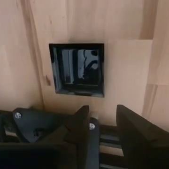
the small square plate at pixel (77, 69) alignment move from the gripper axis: left: 24 mm and up: 12 mm
